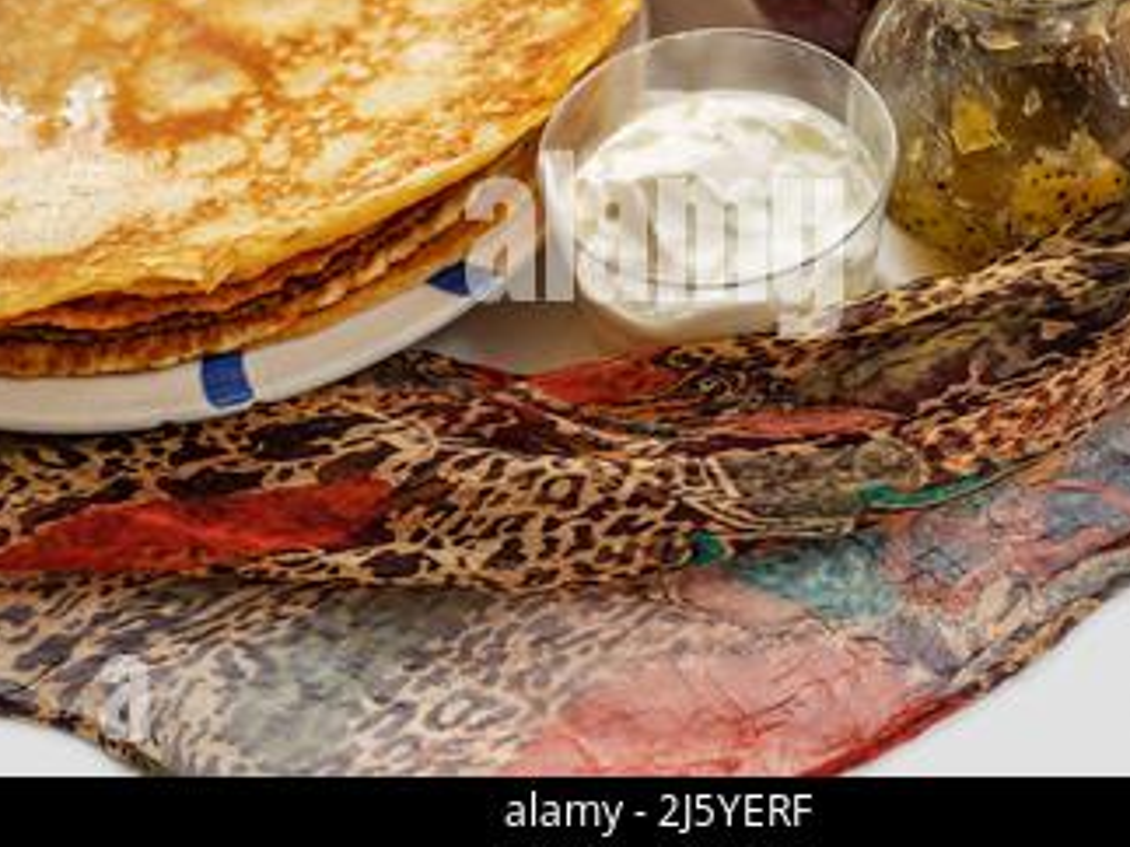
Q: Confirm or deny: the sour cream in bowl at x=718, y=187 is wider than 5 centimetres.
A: Yes.
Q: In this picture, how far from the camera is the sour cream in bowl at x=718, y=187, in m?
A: Somewhere near 0.776 metres.
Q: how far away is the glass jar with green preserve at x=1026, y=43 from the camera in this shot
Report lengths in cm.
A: It's 76.6 centimetres away.
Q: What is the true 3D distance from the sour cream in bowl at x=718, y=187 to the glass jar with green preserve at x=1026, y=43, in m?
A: They're about 0.086 metres apart.
